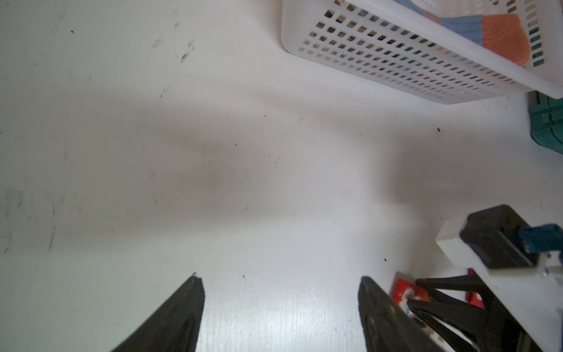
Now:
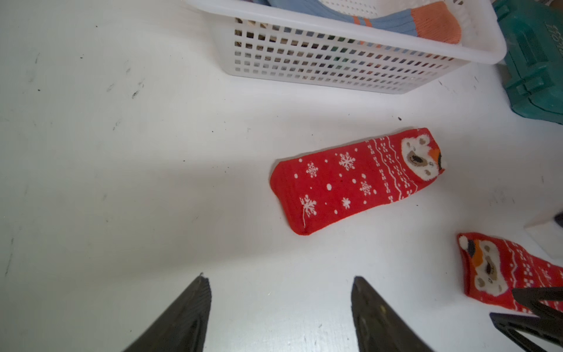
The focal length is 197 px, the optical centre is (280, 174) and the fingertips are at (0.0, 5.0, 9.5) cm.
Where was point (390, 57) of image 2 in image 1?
[458, 68]
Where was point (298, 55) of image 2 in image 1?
[370, 48]
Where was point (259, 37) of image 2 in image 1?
[340, 21]
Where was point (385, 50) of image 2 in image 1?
[458, 60]
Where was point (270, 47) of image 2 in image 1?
[350, 34]
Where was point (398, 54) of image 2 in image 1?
[467, 67]
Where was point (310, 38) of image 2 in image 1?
[391, 33]
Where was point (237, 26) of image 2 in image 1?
[332, 8]
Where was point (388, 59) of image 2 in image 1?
[454, 70]
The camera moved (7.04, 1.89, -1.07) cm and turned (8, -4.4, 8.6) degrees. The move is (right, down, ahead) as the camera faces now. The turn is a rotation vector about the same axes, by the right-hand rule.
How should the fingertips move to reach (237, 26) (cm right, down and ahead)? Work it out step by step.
Match in image 1: (332, 8)
Lens distortion: small
Without the rotation = (332, 8) rotated by (-8, 4.4, -8.6) degrees = (321, 42)
Parallax in x = 321 - 237 = 84 px
Pixels from centre = 321 - 280 = 41 px
Depth = (focal length * move right - pixels from centre * move ahead) / parallax = (197 * 7.04 - 41 * (-1.07)) / 84 = (1386.88 - (-43.87)) / 84 = 1430.75 / 84 = 17.0 cm
Right of the camera ~ -3.7 cm
Down from the camera ~ -12.0 cm
From the fingertips = (right, down, depth) - fingertips = (-3.7, -12.0, 17.0) - (0.0, 5.0, 9.5) = (-3.7, -17.0, 7.5) cm
Is that point where the fingertips would close? no
